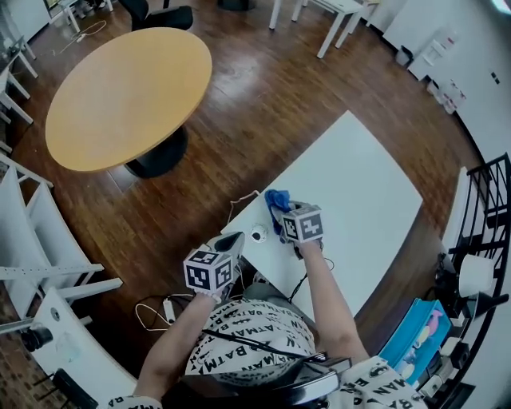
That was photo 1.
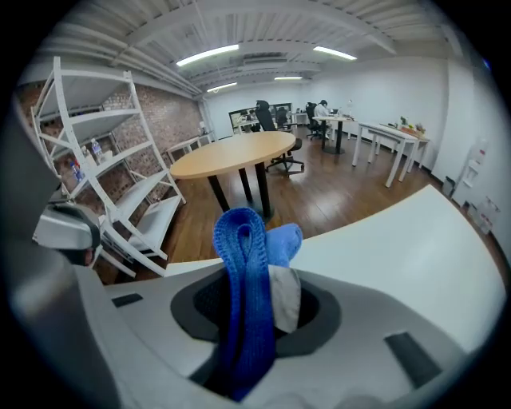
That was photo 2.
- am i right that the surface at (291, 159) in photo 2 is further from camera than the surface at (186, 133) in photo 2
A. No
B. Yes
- A
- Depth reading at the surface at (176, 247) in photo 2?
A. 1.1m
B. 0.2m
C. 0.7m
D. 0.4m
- A
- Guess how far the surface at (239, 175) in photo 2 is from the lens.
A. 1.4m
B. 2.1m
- B
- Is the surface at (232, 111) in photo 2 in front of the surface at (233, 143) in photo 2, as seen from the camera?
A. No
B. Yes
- A
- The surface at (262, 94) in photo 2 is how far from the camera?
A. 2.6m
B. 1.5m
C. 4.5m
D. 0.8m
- C
